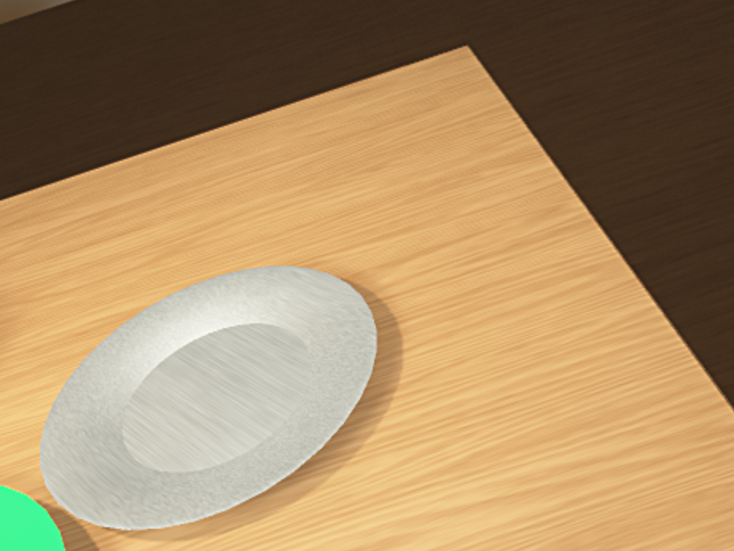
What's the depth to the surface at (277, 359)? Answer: 56.8 cm, roughly.
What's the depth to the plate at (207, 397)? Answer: 55.9 cm, roughly.
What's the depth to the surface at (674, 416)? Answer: 44.1 cm, roughly.
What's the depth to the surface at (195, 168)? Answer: 84.0 cm, roughly.
